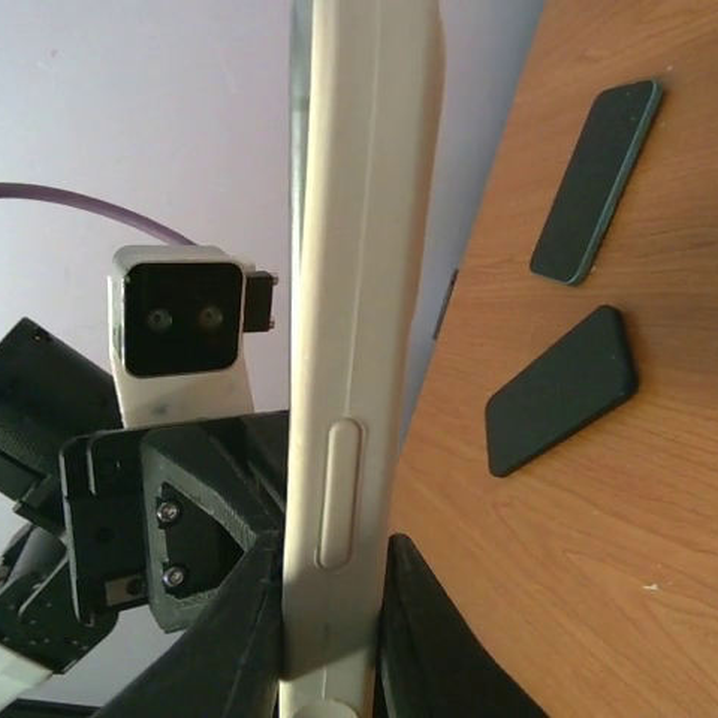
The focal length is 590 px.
**How much approach distance remains between the fingertips and the phone at 621,112? No need to be exact.**
38 centimetres.

**How much lateral travel brings the tool tip in line with the phone at 621,112? No need to be exact.**
Right 20 centimetres.

